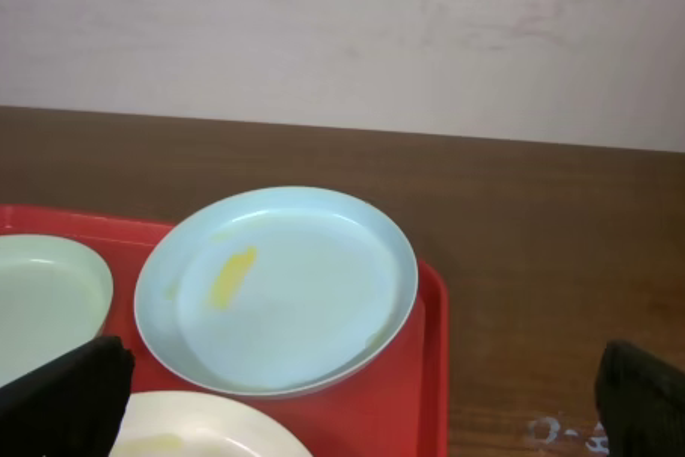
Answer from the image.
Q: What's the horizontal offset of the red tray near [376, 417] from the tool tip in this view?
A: right: 0.3 inches
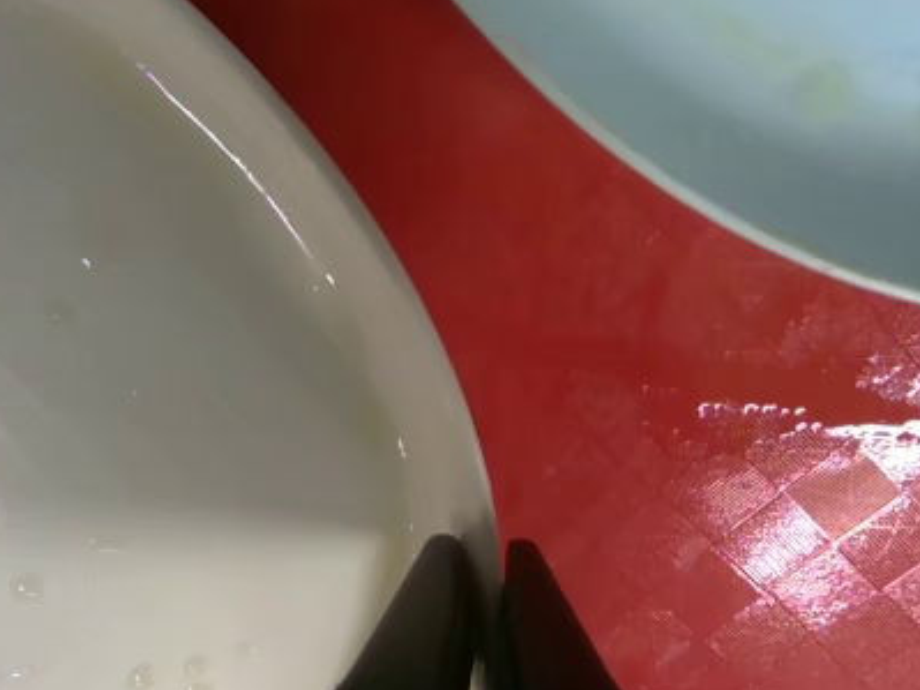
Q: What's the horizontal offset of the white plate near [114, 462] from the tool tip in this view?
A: left: 1.9 inches
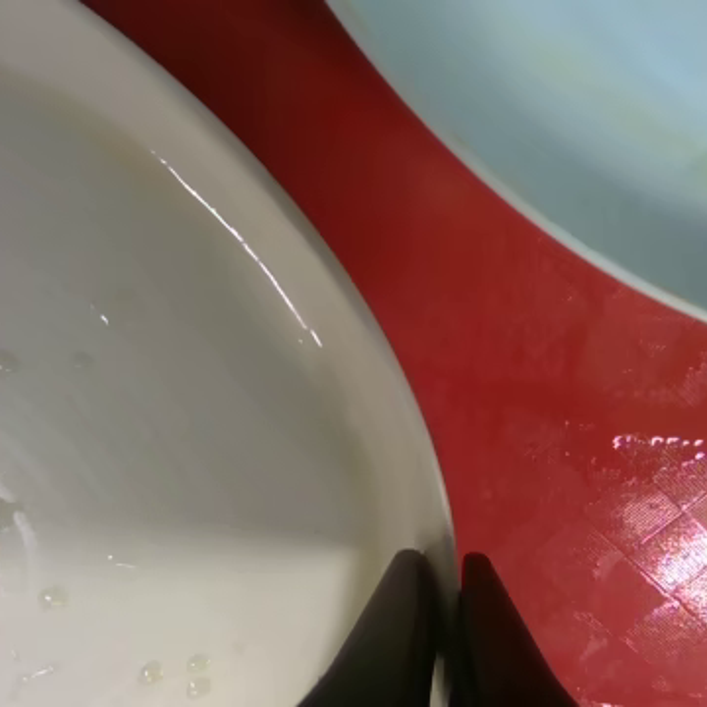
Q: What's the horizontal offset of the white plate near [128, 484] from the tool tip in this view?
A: left: 1.9 inches
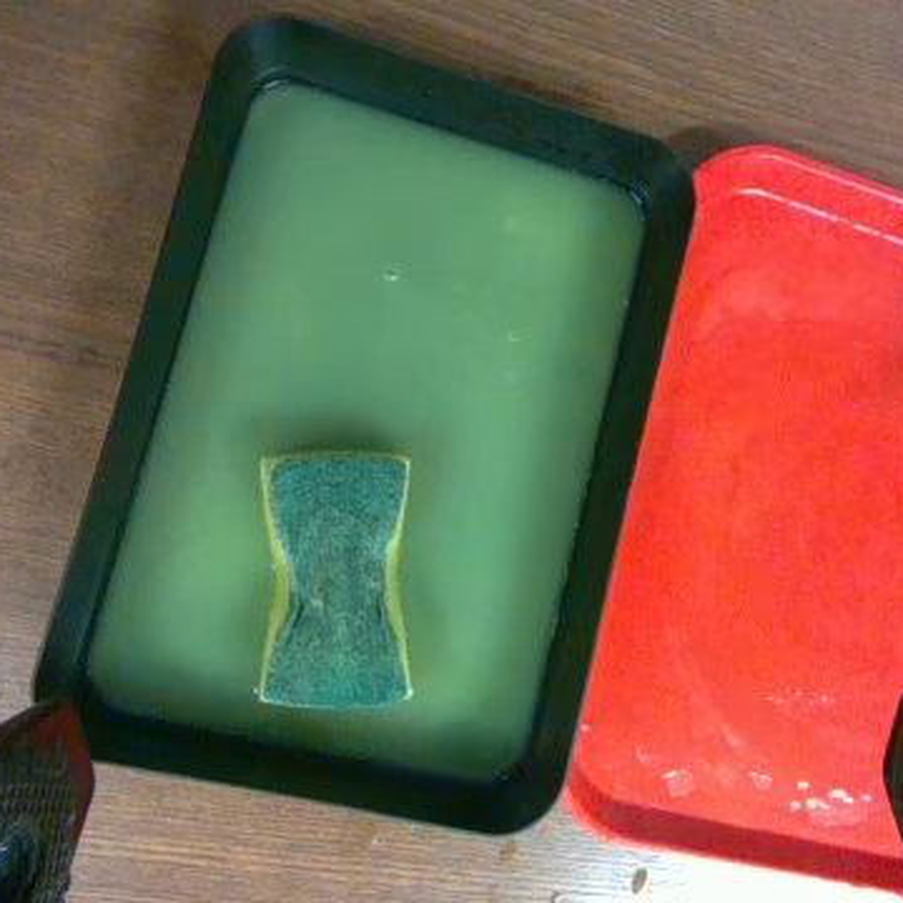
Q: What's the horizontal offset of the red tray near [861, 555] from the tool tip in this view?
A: right: 6.5 inches
